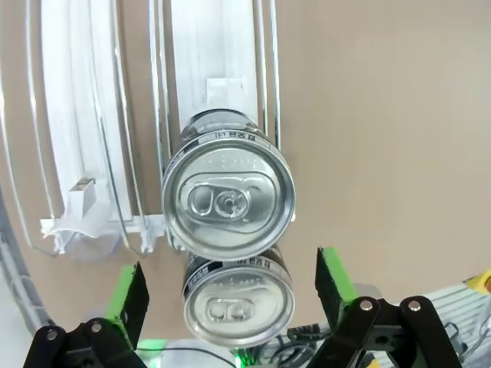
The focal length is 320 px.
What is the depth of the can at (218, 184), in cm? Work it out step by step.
True size ≈ 5.2 cm
Edge pixels: (163, 184), (293, 184)
Size in pixels = 293 - 163 = 130 px
Depth = focal length * true size / size in pixels = 320 * 5.2 / 130 = 12.8 cm
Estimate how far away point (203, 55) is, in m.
0.24
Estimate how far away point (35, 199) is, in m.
0.28
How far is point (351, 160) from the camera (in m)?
0.28
